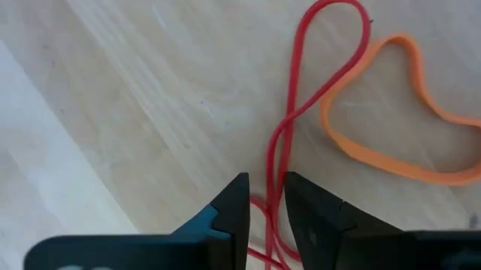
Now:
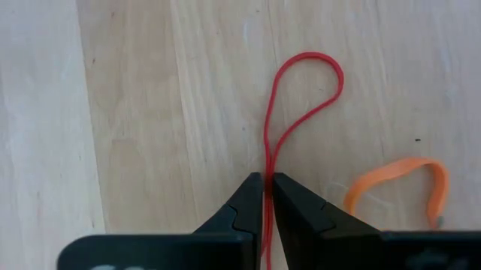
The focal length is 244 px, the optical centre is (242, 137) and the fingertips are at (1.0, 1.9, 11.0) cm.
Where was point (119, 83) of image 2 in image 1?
[89, 118]
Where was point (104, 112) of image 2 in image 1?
[91, 147]
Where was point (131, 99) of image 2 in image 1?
[104, 127]
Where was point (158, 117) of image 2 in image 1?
[133, 132]
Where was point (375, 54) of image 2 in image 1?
out of view
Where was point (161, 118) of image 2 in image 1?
[135, 131]
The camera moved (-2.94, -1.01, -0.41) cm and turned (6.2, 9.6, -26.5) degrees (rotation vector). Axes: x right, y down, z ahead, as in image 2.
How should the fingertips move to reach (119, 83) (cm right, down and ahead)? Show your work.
In image 1: (89, 118)
Lens distortion: small
Without the rotation = (89, 118) rotated by (-6.2, -9.6, 26.5) degrees = (52, 60)
Parallax in x = 52 - 119 = -67 px
Pixels from centre = 52 - 242 = -190 px
Depth = (focal length * move right - pixels from centre * move ahead) / parallax = (244 * (-2.94) - (-190) * (-0.41)) / (-67) = (-717.36 - 77.9) / (-67) = -795.26 / (-67) = 11.9 cm
Right of the camera = (x - centre x) * depth / focal length = (119 - 242) * 11.9 / 244 = -6.0 cm
Down from the camera = (y - centre y) * depth / focal length = (83 - 137) * 11.9 / 244 = -2.6 cm
From the fingertips = (right, down, depth) - fingertips = (-6.0, -2.6, 11.9) - (1.0, 1.9, 11.0) = (-7.0, -4.5, 0.9) cm
Between the fingers? no
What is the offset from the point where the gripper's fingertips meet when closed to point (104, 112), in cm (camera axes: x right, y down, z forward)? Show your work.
In image 1: (91, 147)
Lens distortion: small
Without the rotation = (91, 147) rotated by (-6.2, -9.6, 26.5) degrees = (37, 88)
Parallax in x = 37 - 104 = -67 px
Pixels from centre = 37 - 242 = -205 px
Depth = (focal length * move right - pixels from centre * move ahead) / parallax = (244 * (-2.94) - (-205) * (-0.41)) / (-67) = (-717.36 - 84.05) / (-67) = -801.41 / (-67) = 12.0 cm
Right of the camera = (x - centre x) * depth / focal length = (104 - 242) * 12.0 / 244 = -6.8 cm
Down from the camera = (y - centre y) * depth / focal length = (112 - 137) * 12.0 / 244 = -1.2 cm
From the fingertips = (right, down, depth) - fingertips = (-6.8, -1.2, 12.0) - (1.0, 1.9, 11.0) = (-7.8, -3.1, 1.0) cm
Between the fingers? no
